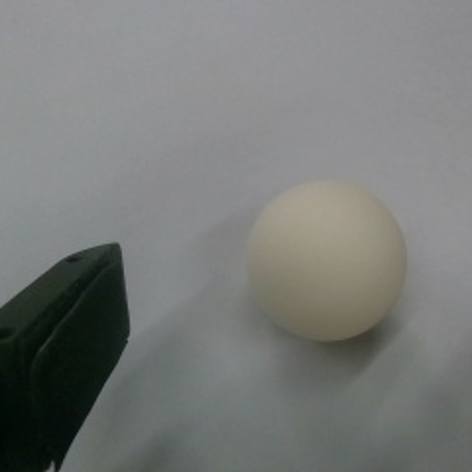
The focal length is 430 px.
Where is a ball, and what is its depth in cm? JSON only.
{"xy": [327, 258], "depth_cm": 8.9}
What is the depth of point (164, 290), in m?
0.12
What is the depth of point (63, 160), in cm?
14.3
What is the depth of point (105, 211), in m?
0.13
